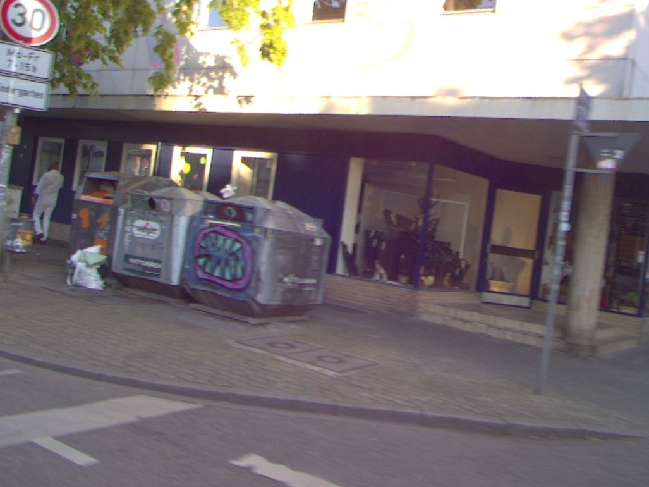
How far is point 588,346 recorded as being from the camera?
9218 millimetres

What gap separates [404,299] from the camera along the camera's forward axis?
10973 millimetres

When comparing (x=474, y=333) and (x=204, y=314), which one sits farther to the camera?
(x=474, y=333)

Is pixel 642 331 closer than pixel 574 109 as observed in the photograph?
No

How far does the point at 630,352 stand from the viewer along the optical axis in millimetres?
10521

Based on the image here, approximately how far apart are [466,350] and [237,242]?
353cm

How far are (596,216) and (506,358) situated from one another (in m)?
2.60

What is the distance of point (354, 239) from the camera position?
12722 millimetres

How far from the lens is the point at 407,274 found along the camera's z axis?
37.3 feet

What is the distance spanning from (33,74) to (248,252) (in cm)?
317

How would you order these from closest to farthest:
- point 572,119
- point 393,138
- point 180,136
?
point 572,119
point 393,138
point 180,136

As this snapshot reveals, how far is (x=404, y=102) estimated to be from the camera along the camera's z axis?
30.7ft

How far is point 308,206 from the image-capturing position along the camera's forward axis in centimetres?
1233

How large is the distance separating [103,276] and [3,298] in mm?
1615

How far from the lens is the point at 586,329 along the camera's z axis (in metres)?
9.26

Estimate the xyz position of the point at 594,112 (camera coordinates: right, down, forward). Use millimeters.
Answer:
(3502, -1628, 7794)

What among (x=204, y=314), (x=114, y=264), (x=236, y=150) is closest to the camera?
(x=204, y=314)

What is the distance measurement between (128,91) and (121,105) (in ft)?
8.36

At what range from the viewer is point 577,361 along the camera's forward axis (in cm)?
896

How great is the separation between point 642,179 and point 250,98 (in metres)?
8.05

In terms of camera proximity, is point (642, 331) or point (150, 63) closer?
point (642, 331)

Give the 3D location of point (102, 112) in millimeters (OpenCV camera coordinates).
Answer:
(-4828, -2774, 14030)

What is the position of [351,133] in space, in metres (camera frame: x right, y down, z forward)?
(0.53, -2.01, 11.80)
